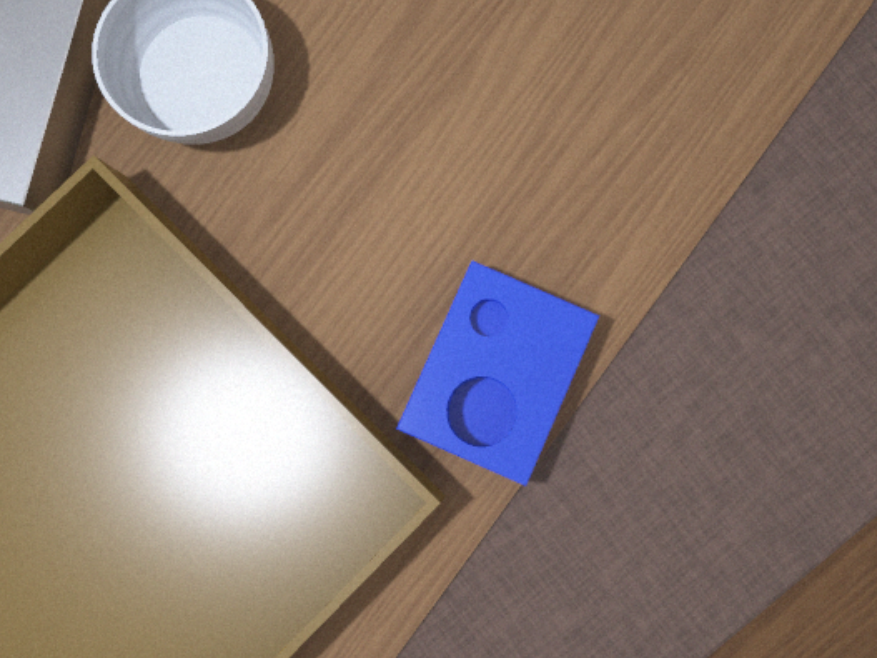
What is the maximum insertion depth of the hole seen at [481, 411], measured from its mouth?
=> 1.2 centimeters
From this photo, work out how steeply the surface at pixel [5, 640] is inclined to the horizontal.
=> 0 deg
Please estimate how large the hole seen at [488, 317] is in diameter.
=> 1.3 centimeters
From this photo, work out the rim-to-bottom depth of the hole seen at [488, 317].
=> 0.6 centimeters
